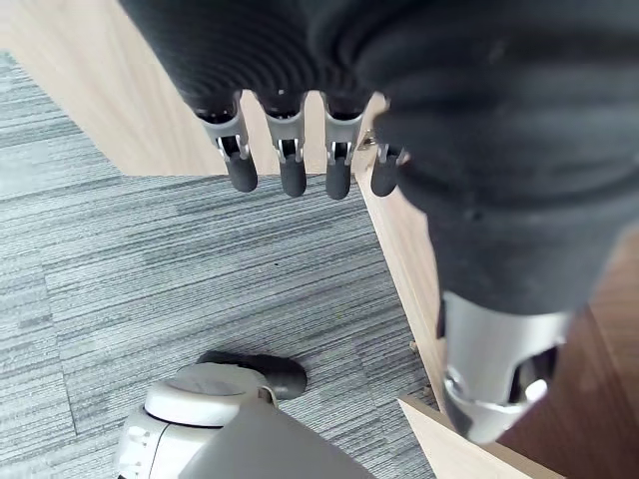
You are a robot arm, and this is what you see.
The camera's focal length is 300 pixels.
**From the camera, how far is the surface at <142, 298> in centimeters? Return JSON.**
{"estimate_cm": 52.0}

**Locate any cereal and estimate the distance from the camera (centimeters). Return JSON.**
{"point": null, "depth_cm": null}

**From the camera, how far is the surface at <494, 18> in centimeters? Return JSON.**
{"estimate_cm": 3.6}

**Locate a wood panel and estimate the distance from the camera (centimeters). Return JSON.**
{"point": [121, 100], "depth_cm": 33.5}

